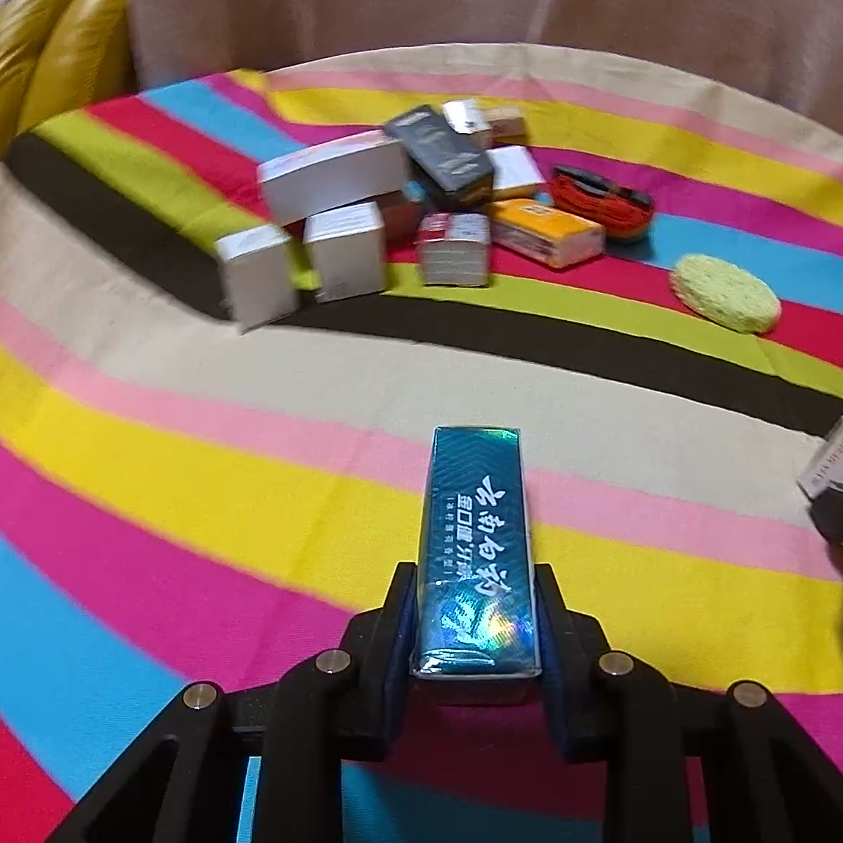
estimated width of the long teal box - 27 millimeters
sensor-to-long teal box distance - 111 millimeters
